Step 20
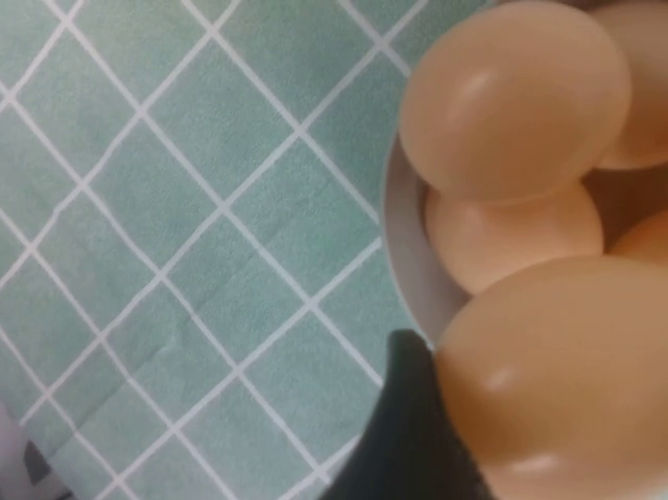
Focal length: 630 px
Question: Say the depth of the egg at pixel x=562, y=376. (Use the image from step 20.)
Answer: 9.5 cm

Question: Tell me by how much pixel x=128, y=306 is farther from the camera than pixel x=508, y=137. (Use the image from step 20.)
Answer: 12.1 cm

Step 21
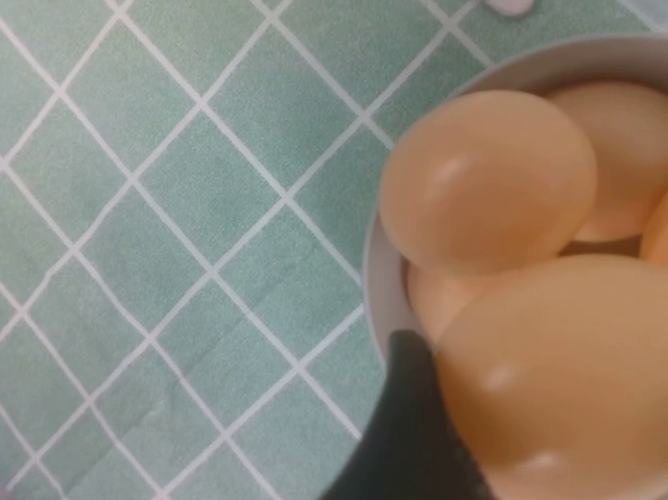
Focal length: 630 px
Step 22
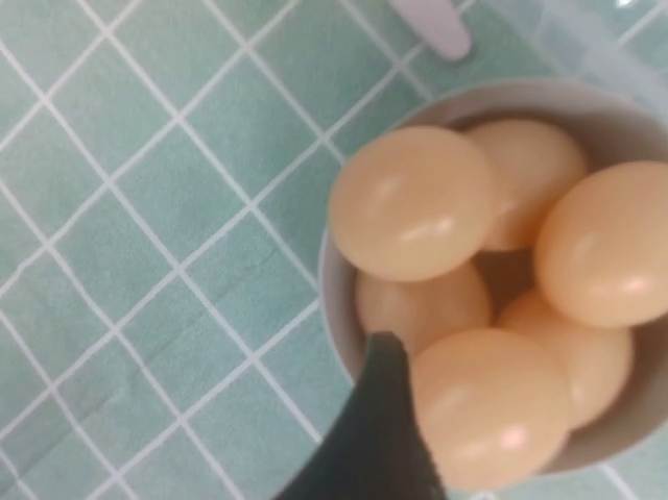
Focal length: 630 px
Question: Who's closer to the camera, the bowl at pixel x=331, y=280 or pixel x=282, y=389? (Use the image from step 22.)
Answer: The bowl at pixel x=331, y=280

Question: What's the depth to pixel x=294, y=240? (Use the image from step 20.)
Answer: 22.7 cm

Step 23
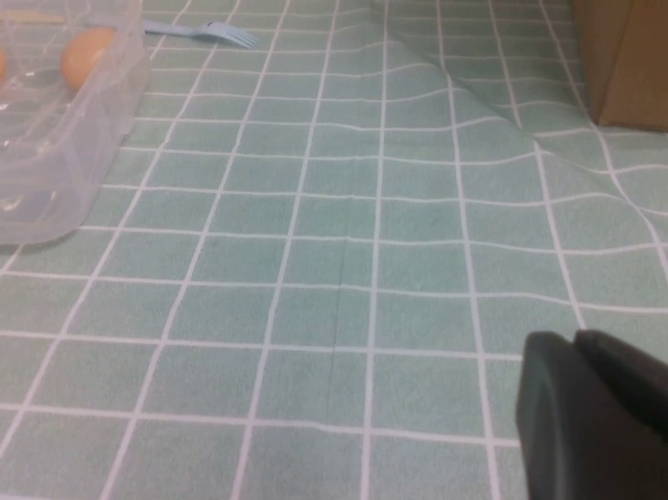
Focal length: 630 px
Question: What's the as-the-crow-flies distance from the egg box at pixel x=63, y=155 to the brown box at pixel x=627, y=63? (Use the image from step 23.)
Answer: 32.9 cm

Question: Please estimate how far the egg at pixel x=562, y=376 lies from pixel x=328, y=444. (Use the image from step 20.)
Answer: 15.4 cm

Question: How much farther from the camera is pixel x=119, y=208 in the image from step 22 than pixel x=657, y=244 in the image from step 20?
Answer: 11.4 cm

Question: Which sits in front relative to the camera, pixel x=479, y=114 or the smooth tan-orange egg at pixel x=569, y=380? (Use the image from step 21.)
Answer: The smooth tan-orange egg at pixel x=569, y=380

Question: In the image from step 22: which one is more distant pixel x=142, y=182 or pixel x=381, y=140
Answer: Pixel x=142, y=182

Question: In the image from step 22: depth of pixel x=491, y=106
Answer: 19.6 cm

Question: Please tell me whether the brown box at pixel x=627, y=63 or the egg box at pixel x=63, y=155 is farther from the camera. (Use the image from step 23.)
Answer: The brown box

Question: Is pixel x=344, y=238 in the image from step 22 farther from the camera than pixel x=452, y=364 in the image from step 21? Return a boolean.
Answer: True

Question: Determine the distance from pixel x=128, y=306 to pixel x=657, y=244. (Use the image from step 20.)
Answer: 18.9 cm

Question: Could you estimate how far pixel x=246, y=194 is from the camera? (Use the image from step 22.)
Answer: 25.4 cm

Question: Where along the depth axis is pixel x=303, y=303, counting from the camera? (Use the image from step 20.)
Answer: 23.0 cm

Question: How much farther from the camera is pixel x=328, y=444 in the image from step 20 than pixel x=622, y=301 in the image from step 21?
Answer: 13.7 cm

